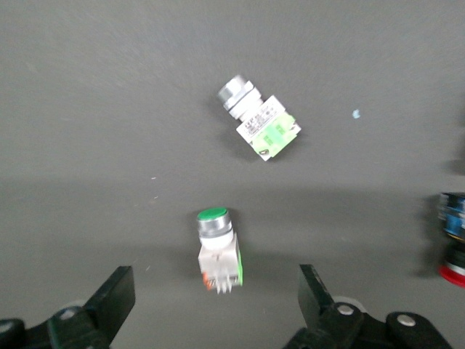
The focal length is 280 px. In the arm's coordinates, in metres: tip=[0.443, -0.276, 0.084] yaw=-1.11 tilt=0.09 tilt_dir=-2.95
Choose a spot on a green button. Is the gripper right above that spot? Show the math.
Green button: pixel (215, 212)
Spot straight below the gripper: (223, 242)
Gap right in the picture ≈ -0.006 m
Gap up in the picture ≈ 0.021 m
Picture right, in the arm's axes = (cos(yaw), sin(yaw)) = (cos(-1.11), sin(-1.11)) = (0.445, -0.896)
Picture up, in the arm's axes = (-sin(yaw), cos(yaw)) = (0.896, 0.445)
Move = gap right · picture right + gap up · picture up = -0.006 · (0.445, -0.896) + 0.021 · (0.896, 0.445) = (0.016, 0.015) m
New position = tip + move = (0.443, -0.276) + (0.016, 0.015) = (0.459, -0.261) m
Length of the move = √(0.016² + 0.015²) = 0.022 m
Lined up (within 0.02 m)? 0.022 ≥ 0.02, so no
